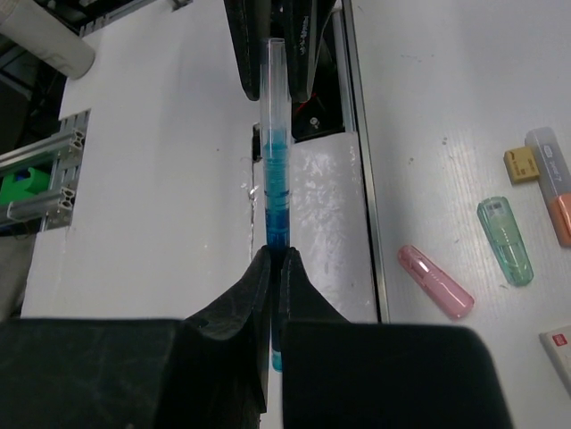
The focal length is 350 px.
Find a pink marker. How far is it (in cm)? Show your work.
Pixel: (455, 301)
Edge pixels: (399, 250), (467, 313)
Span in pixels = sqrt((467 - 399)^2 + (313 - 250)^2) = 93 px
Actual span ≈ 8.6 cm
Distance from the camera = focal length * actual span / span in pixels = 350 * 8.6 / 93 = 32.4 cm
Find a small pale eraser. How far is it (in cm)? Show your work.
Pixel: (520, 160)
Edge pixels: (515, 148), (526, 181)
Span in pixels = sqrt((526 - 515)^2 + (181 - 148)^2) = 35 px
Actual span ≈ 3.4 cm
Distance from the camera = focal length * actual span / span in pixels = 350 * 3.4 / 35 = 34.0 cm
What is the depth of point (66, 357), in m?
0.032
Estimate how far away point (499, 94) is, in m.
0.381
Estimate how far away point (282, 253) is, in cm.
14.1
